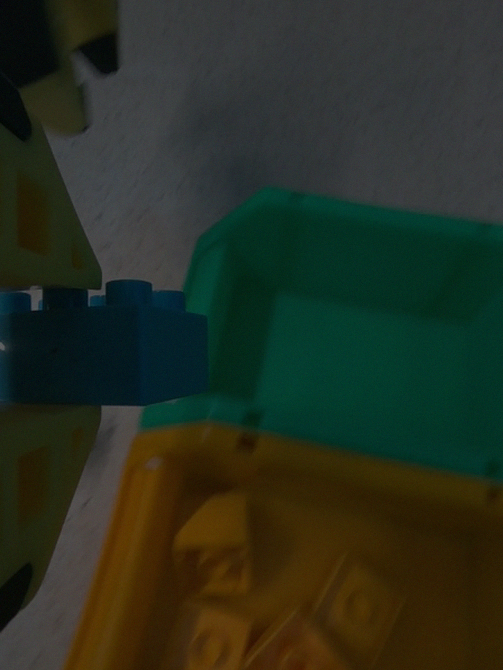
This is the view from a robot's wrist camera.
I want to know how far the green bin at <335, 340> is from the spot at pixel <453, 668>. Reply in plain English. Close to 16.5 cm.
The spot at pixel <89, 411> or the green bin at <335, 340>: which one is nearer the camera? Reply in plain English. Pretty sure it's the spot at pixel <89, 411>.
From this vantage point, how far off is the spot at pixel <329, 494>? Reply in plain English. I'd say 19.4 cm.
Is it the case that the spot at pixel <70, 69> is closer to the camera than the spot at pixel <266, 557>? yes
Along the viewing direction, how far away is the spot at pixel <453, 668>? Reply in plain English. Its depth is about 19.0 cm.
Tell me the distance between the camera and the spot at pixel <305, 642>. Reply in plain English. Its depth is about 18.0 cm.
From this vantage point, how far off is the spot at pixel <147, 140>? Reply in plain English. Depth: 34.5 cm.
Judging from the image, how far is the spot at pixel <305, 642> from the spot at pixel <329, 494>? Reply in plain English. Just about 6.0 cm.
